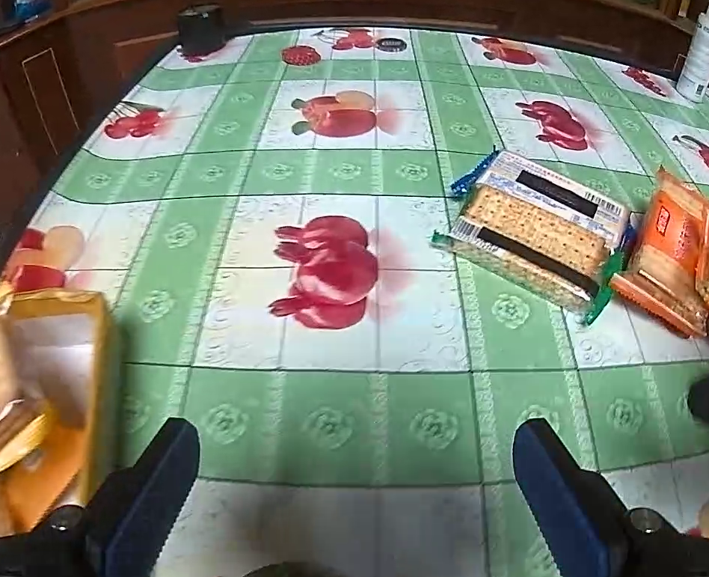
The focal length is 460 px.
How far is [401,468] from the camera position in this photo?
0.629ft

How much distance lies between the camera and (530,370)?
0.733 feet

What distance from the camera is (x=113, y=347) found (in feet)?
0.661

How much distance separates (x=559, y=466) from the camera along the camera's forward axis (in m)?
0.088

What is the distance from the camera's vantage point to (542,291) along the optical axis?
9.78 inches

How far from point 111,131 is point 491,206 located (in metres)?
0.339

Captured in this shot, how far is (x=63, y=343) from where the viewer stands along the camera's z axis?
0.213m

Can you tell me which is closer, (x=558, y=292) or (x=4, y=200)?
(x=558, y=292)

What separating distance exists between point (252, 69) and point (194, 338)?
349 mm

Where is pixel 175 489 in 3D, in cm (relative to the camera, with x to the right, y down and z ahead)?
(-4.2, 4.7, 9.5)

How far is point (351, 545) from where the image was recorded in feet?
0.555

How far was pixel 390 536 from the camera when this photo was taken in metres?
0.171

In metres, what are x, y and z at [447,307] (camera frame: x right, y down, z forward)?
(0.051, 0.011, 0.250)

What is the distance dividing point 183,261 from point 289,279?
0.070 metres

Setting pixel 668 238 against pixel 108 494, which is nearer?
pixel 108 494

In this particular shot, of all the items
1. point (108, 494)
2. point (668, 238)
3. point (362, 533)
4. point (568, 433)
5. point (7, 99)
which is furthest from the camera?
point (7, 99)

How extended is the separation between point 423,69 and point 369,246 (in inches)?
11.08

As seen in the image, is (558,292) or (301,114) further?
(301,114)

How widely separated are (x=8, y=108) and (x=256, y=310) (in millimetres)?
1325

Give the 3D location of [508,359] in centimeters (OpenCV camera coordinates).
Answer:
(8.0, 3.6, 22.8)

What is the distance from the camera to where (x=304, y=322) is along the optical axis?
0.243 m

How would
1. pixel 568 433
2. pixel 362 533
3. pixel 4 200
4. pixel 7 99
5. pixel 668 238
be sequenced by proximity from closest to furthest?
pixel 362 533 → pixel 568 433 → pixel 668 238 → pixel 7 99 → pixel 4 200

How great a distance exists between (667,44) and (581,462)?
4.833 feet
